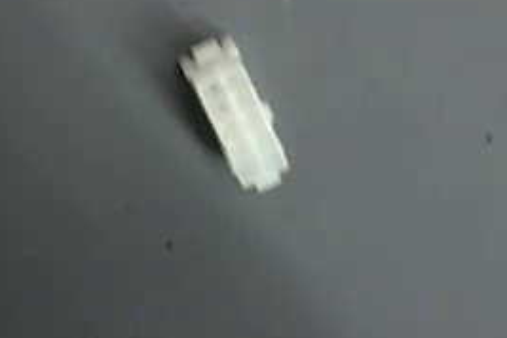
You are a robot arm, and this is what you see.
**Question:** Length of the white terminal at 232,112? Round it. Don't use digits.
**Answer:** three centimetres

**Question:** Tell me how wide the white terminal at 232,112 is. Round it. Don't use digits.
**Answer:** one centimetre

